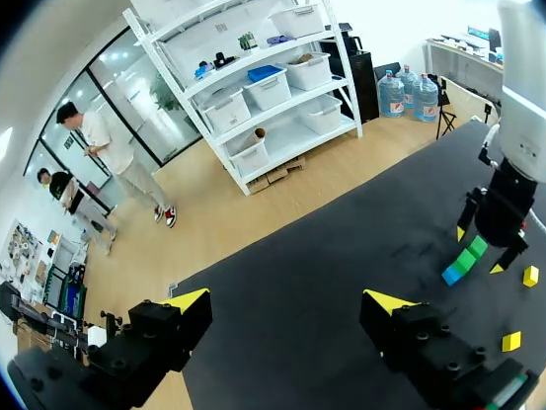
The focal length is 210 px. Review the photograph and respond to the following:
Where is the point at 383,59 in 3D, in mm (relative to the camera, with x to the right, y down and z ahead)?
(1110, -1541, 1542)

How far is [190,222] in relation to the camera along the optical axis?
69.84 inches

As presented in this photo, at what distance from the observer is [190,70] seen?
4.215 ft

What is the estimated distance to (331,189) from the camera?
1.416 metres

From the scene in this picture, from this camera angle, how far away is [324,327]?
0.999 ft

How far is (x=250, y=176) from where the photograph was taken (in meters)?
1.614

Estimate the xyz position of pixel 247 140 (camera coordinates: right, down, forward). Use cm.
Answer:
(-19.6, -48.3, 150.7)

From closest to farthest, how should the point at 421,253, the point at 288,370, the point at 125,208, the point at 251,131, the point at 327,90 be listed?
the point at 288,370 → the point at 421,253 → the point at 327,90 → the point at 251,131 → the point at 125,208

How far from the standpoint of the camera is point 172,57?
1159mm

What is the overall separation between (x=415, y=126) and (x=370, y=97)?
49.7cm

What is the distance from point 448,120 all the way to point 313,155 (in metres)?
1.293

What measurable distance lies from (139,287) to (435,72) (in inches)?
156.94

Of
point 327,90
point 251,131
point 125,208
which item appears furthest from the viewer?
point 125,208

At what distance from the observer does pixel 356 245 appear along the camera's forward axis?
0.377 m

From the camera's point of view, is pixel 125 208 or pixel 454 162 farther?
pixel 125 208

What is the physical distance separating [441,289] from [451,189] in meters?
0.244

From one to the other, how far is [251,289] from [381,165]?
4.517 feet

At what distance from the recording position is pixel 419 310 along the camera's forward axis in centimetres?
5.9

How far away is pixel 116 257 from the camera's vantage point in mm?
1962

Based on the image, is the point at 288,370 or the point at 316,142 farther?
the point at 316,142

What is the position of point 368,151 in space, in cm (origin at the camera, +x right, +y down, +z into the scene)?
(76.1, -43.8, 150.7)

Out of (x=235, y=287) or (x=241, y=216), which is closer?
(x=235, y=287)

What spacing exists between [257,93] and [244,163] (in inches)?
21.27
